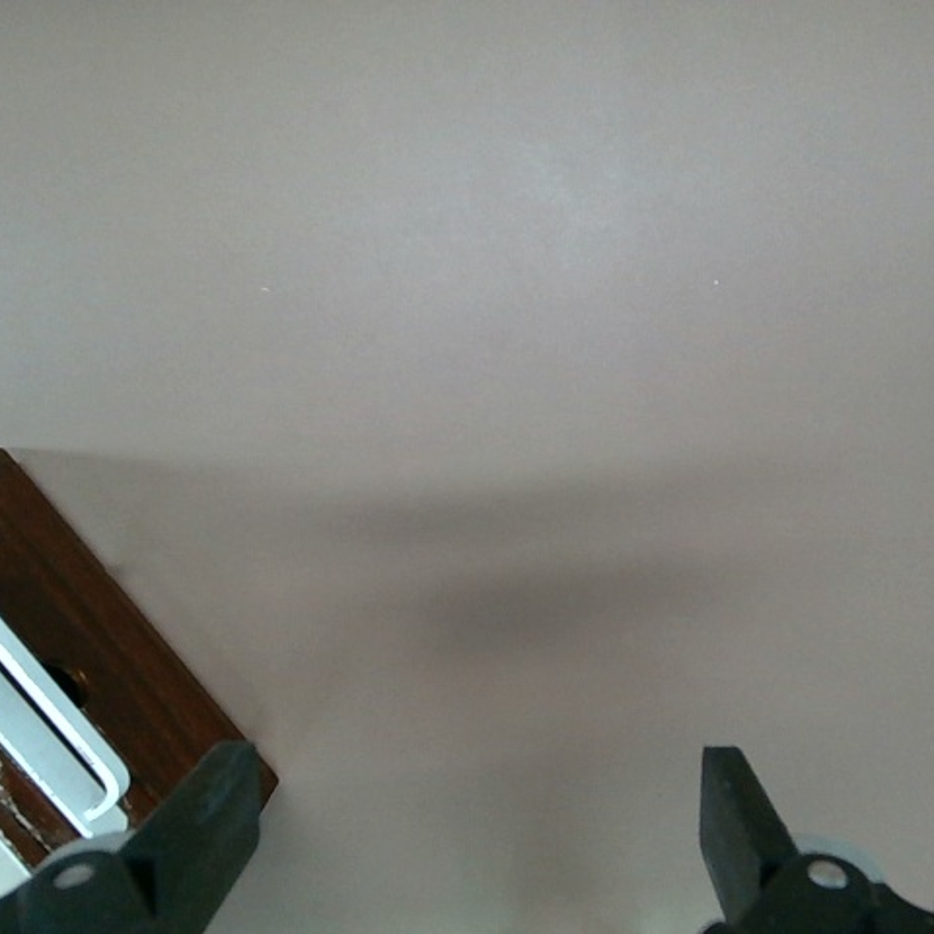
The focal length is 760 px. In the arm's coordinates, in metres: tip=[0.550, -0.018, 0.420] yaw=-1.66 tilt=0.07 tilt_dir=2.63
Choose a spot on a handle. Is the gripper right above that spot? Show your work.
Handle: pixel (10, 711)
Where the gripper would land: (526, 420)
Offset right in the image ≈ -0.302 m
Offset up in the image ≈ -0.145 m
Image right, in the arm's axes = (cos(yaw), sin(yaw)) = (cos(-1.66), sin(-1.66)) = (-0.089, -0.996)
Image up, in the arm's axes = (-sin(yaw), cos(yaw)) = (0.996, -0.089)
Move = offset right × image right + offset up × image up = -0.302 × (-0.089, -0.996) + (-0.145) × (0.996, -0.089) = (-0.118, 0.314) m
Target = tip + move = (0.550, -0.018) + (-0.118, 0.314) = (0.432, 0.296) m
Distance to move = √((-0.118)² + 0.314²) = 0.335 m
Lined up (within 0.02 m)? 0.335 ≥ 0.02, so no
